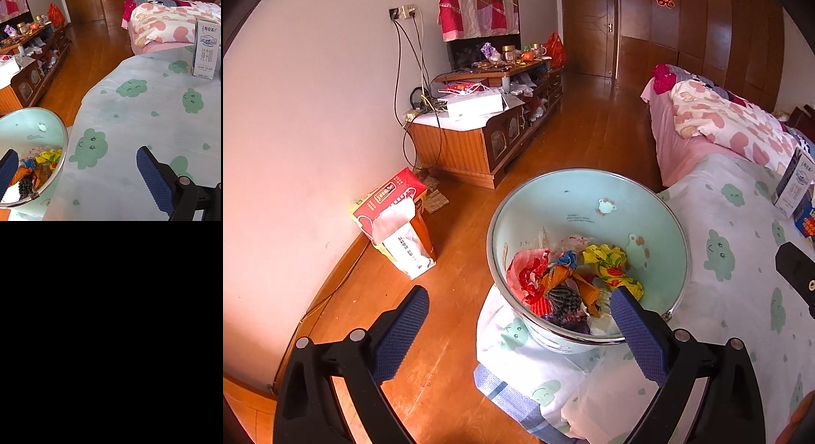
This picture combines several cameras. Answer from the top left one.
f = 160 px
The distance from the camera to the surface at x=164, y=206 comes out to 7.3 cm.
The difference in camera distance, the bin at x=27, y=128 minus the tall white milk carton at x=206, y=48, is 6.8 cm.
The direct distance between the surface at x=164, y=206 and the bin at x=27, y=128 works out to 35.5 cm.
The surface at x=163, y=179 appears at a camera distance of 8.0 cm.
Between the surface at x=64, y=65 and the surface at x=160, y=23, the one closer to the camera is the surface at x=160, y=23.
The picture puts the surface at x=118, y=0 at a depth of 270.1 cm.
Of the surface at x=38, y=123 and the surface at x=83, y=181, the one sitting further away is the surface at x=38, y=123.
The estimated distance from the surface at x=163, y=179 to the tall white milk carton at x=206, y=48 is 31.1 cm.
